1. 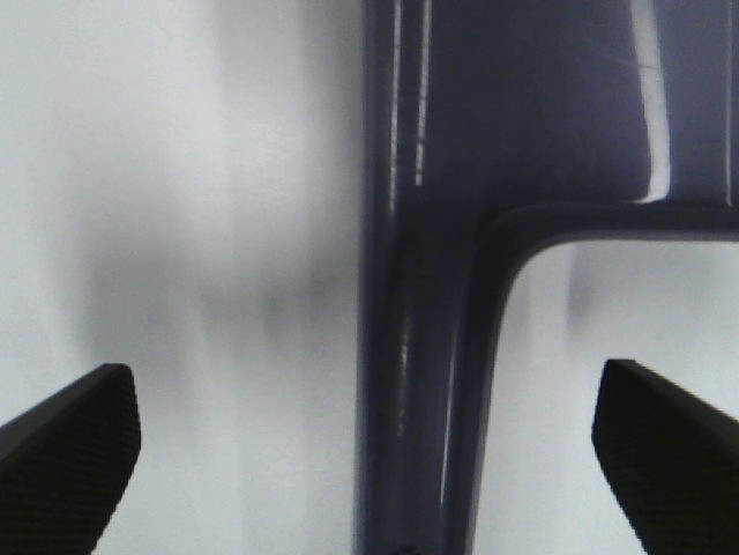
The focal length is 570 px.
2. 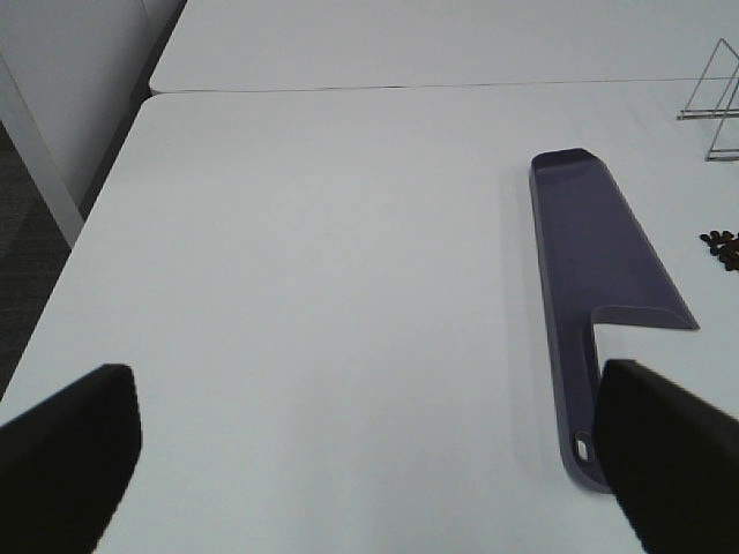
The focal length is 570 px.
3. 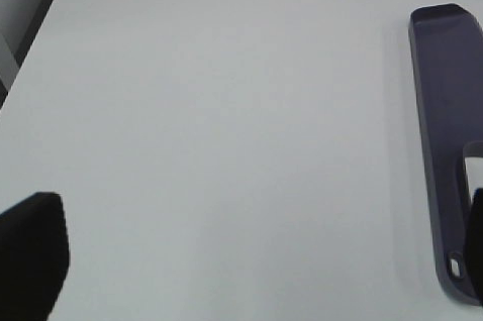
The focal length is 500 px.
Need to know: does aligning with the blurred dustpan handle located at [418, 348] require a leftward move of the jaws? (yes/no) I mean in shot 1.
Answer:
No.
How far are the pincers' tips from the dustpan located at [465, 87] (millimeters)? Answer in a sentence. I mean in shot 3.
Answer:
The separation between the fingertips and the dustpan located at [465, 87] measures 421 millimetres.
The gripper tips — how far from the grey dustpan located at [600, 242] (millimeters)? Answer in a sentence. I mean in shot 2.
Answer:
The separation between the fingertips and the grey dustpan located at [600, 242] measures 425 millimetres.
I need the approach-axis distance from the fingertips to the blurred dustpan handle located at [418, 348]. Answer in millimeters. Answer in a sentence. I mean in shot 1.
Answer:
Along where the gripper points, the separation between its tips and the blurred dustpan handle located at [418, 348] is 36 millimetres.
